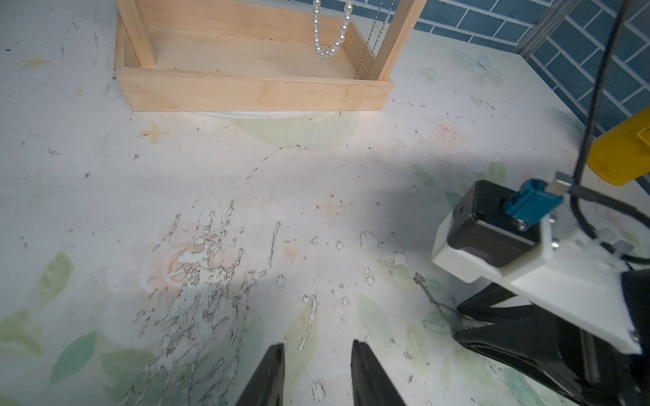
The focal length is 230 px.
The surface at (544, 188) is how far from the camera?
~0.09m
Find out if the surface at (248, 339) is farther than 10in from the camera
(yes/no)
no
